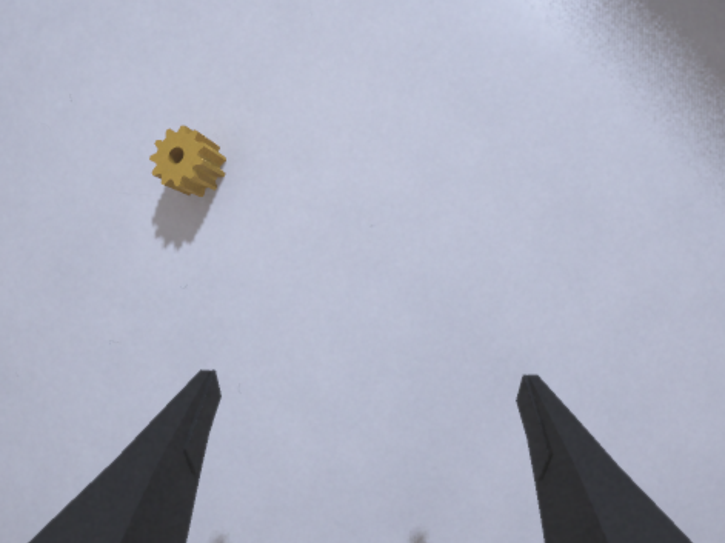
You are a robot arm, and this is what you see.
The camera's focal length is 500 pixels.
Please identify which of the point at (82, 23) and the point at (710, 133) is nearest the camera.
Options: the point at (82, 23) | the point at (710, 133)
the point at (710, 133)
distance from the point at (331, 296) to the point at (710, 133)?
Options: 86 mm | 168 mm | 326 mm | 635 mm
168 mm
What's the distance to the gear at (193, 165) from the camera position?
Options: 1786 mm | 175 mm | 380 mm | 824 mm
175 mm
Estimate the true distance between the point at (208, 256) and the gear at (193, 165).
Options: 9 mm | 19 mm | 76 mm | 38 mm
38 mm
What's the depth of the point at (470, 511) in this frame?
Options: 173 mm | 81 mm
173 mm
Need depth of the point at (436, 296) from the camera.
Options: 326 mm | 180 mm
180 mm
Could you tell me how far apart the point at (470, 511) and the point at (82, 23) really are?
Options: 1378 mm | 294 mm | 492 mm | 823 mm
294 mm
